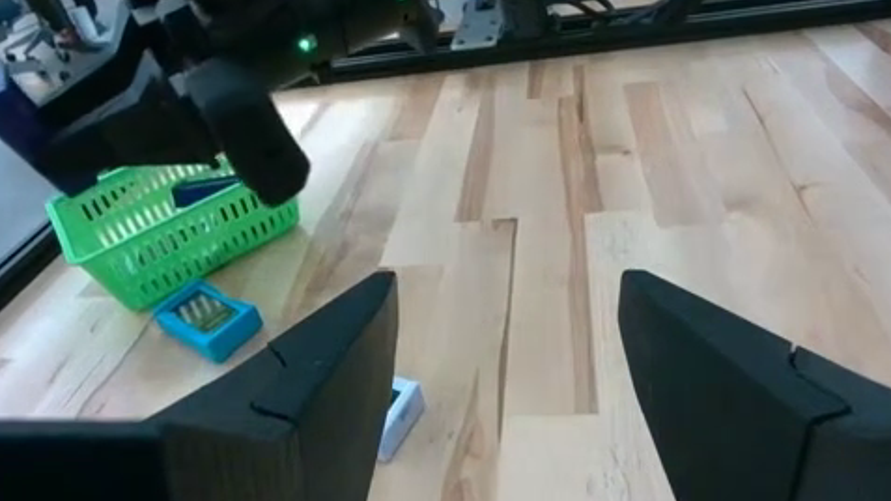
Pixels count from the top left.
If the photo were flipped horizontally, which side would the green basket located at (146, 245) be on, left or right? right
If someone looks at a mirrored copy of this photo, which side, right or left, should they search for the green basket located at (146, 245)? right
